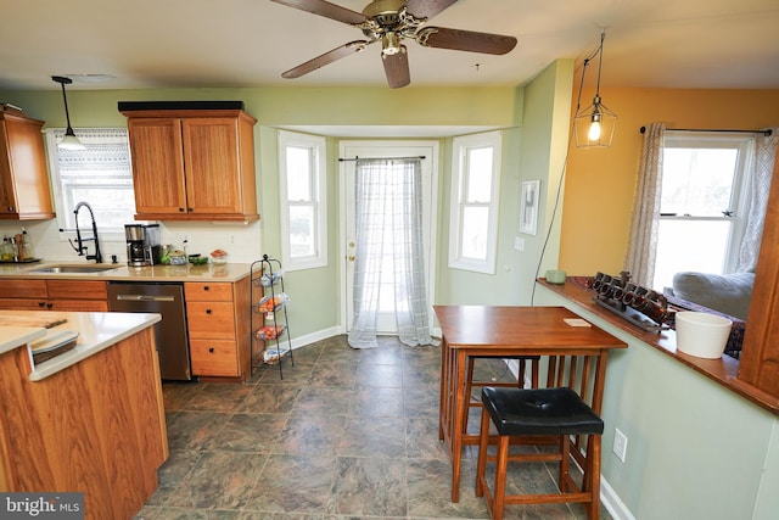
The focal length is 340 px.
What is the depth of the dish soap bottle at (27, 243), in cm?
326.0
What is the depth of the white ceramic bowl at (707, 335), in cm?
126.4
